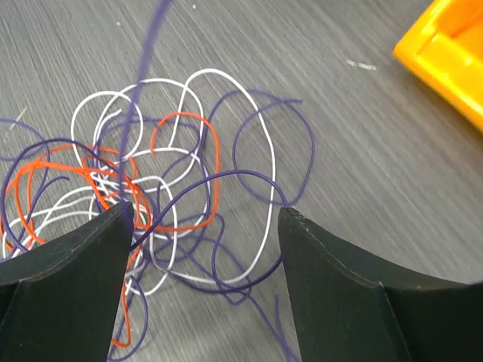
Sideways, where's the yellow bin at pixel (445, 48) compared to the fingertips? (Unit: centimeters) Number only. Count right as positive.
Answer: +15.7
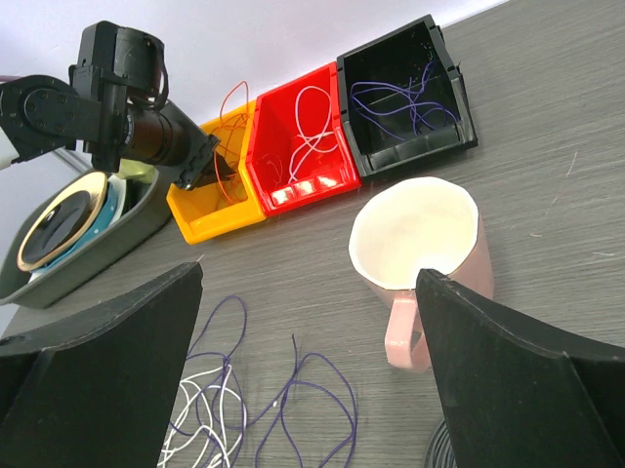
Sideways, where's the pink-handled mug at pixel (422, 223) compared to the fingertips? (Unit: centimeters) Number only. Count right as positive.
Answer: +7.9
